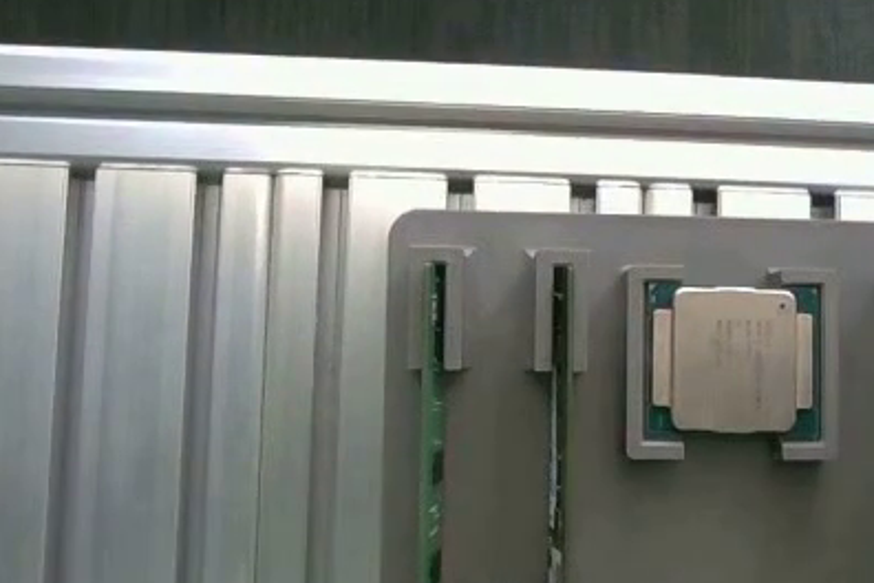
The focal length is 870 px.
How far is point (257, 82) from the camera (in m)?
0.279
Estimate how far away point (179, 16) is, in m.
1.111
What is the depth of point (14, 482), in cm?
26.4
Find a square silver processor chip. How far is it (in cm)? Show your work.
Pixel: (731, 334)
Edges: (732, 432), (735, 291)
Size in pixels = √((735 − 732)² + (432 − 291)²) = 141 px
Real size ≈ 4.2 cm
Distance = focal length × real size ÷ size in pixels = 870 × 4.2 ÷ 141 = 25.9 cm
